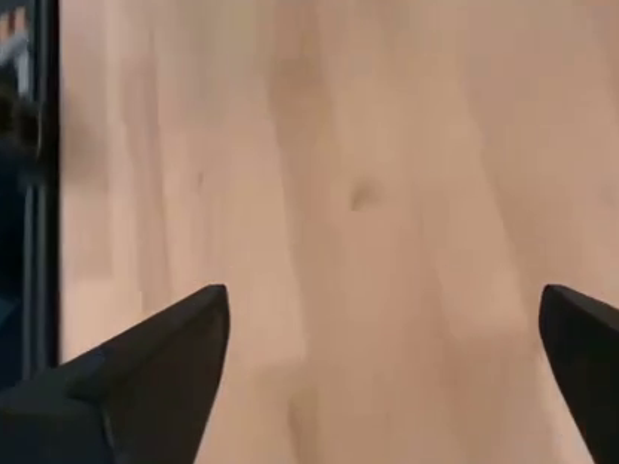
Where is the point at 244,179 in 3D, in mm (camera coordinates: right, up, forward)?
(-48, 40, 368)

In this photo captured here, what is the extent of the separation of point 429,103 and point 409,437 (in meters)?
0.224

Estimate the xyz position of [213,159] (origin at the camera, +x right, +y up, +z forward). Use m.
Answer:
(-0.073, 0.056, 0.380)

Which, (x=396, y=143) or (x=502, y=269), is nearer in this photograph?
(x=502, y=269)

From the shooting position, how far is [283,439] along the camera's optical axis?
0.315 m

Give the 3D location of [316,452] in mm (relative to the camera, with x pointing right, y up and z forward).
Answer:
(5, -140, 307)

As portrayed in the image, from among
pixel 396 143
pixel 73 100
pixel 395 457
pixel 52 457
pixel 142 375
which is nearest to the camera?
pixel 52 457

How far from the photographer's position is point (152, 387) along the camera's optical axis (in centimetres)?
6.4

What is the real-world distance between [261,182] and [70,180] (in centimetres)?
17.1

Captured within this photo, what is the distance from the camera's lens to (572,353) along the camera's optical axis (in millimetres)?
89

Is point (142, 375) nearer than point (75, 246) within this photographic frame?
Yes

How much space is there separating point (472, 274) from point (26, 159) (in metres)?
0.353

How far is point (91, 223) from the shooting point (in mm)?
399

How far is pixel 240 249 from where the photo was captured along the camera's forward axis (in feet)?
1.166

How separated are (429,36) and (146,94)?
236mm

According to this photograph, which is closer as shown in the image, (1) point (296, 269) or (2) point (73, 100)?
(1) point (296, 269)

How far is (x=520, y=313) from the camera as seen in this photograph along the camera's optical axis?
28.9cm

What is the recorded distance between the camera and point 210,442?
82 millimetres

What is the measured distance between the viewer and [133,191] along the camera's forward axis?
0.395 meters

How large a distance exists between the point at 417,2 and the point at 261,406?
0.316 metres

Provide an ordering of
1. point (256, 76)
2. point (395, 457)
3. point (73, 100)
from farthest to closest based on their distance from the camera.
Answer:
1. point (73, 100)
2. point (256, 76)
3. point (395, 457)

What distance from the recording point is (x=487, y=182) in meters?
0.313

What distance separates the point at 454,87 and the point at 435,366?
0.193 metres
